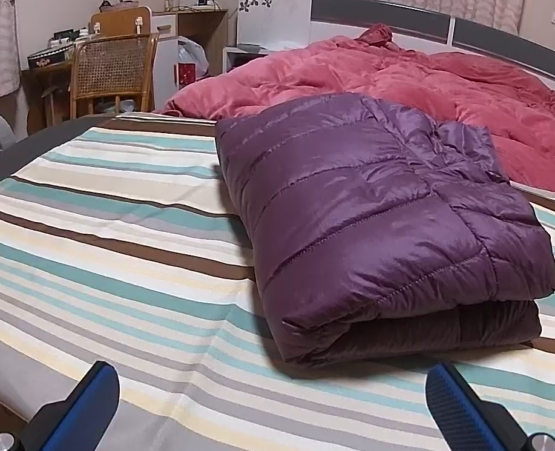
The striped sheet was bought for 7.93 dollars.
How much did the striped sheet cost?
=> The striped sheet cost 7.93 dollars.
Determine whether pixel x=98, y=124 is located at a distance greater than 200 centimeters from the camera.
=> no
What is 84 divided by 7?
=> 84 divided by 7 is 12.
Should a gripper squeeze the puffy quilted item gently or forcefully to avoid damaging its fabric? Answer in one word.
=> Gently
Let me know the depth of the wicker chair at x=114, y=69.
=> 136.1 centimeters
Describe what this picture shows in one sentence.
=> A folded purple quilted item lies on a bed with a striped sheet, with a rumpled reddish-pink blanket behind it, a chair in the background and two gripper fingers at the bottom edge.
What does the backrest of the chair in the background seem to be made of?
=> Woven cane or wicker
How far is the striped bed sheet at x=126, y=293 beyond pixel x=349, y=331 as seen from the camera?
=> 7.7 centimeters
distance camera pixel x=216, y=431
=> 22.2 centimeters
